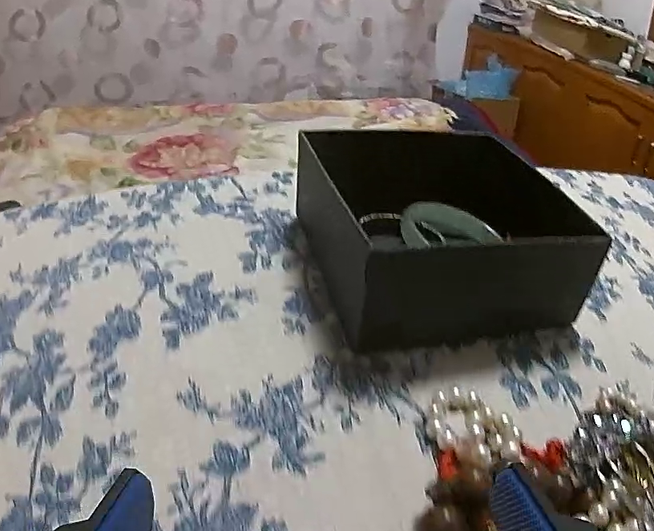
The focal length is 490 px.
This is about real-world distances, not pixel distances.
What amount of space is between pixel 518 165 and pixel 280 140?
957 millimetres

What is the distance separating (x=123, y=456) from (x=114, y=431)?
0.52 inches

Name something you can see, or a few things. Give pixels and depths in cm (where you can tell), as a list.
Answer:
- wooden cabinet (647, 132): 129.4 cm
- green bangle (446, 224)
- black open box (470, 292): 20.4 cm
- blue-flowered bed cover (166, 356): 20.5 cm

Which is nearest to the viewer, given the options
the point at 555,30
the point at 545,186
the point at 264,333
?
the point at 264,333

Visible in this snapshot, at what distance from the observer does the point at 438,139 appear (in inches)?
11.72

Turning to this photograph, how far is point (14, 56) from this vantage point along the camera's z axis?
1.591m

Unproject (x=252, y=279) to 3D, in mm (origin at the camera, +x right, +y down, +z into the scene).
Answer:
(-38, 7, 254)

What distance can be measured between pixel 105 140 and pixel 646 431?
4.120ft

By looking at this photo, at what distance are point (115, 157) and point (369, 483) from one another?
1.090 metres

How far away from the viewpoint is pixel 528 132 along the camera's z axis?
184.5 centimetres

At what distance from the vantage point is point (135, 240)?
0.917ft

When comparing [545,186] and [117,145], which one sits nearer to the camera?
[545,186]

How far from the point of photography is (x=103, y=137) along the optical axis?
1152mm

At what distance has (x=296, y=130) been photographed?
4.056 feet

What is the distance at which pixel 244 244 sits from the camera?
27.9 centimetres

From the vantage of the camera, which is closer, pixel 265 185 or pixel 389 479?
pixel 389 479

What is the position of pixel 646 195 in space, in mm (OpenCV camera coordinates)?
(316, -81, 416)

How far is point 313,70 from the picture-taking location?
2.066m
